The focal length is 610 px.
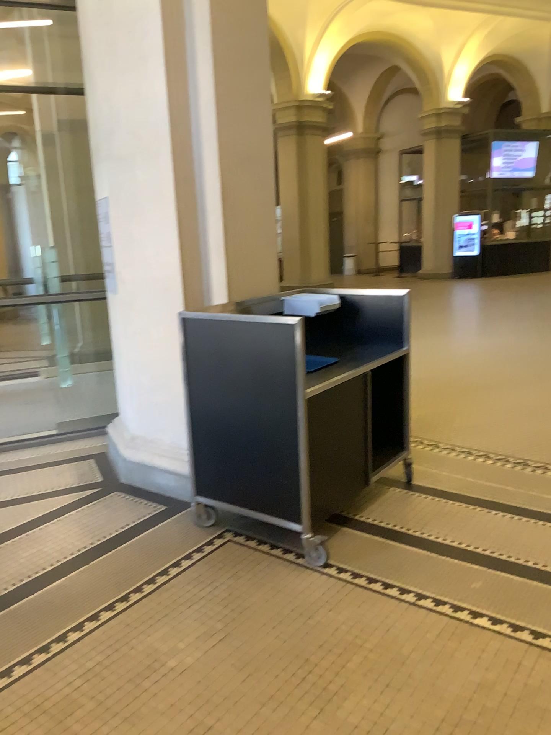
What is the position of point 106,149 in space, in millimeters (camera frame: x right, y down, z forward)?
(-1011, -1263, 3672)

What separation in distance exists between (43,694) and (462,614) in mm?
1620

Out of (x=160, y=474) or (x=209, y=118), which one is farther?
(x=160, y=474)

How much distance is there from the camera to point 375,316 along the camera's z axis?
380 centimetres

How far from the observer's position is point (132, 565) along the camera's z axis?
2963 millimetres

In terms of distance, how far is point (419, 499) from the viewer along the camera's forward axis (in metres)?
3.55

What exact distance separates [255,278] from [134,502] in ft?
5.11

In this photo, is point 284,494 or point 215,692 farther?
point 284,494

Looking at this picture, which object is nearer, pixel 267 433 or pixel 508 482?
pixel 267 433

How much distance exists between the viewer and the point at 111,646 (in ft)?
7.85

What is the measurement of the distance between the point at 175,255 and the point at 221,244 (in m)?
0.27

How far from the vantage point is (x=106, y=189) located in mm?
3738

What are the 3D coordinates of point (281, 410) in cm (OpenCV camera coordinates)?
(3, 24, 286)

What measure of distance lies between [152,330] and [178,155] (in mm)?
1037

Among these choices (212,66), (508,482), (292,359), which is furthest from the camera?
(508,482)

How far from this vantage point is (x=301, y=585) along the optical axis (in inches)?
108

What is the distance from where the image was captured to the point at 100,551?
122 inches

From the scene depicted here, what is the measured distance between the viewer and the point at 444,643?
2324 mm

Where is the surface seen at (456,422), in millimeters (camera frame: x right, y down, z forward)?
(1432, 493, 4805)

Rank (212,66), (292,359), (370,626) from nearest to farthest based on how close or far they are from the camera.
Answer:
(370,626), (292,359), (212,66)

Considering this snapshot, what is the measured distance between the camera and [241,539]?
10.4 feet

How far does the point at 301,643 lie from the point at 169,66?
300cm

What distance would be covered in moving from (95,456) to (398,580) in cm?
259
